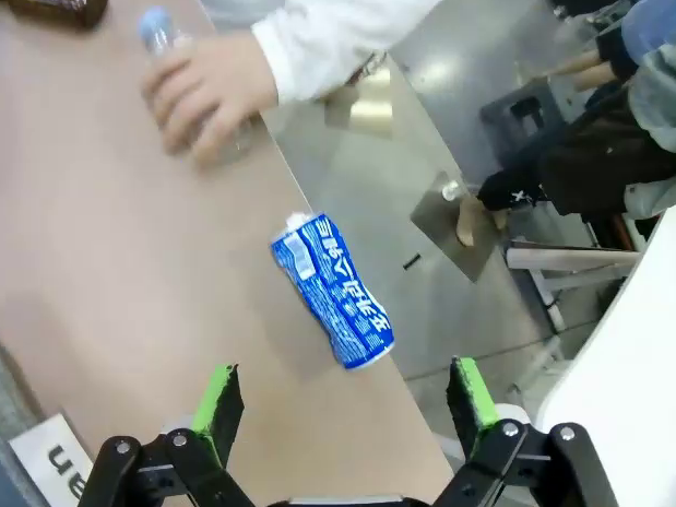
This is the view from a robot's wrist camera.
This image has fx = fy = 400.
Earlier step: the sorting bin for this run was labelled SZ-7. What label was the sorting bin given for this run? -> SZ-7
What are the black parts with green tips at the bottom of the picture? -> They are the jaws of a gripper.
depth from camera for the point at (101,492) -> 7.1cm or so.
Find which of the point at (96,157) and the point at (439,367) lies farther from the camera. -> The point at (439,367), I'd say.
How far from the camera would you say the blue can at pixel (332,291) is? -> Somewhere near 30.7cm.
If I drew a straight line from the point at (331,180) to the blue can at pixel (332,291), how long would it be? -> About 107.8cm apart.
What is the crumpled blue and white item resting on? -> It is resting on the tan tabletop, near its edge.
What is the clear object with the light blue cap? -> It is a clear plastic bottle.
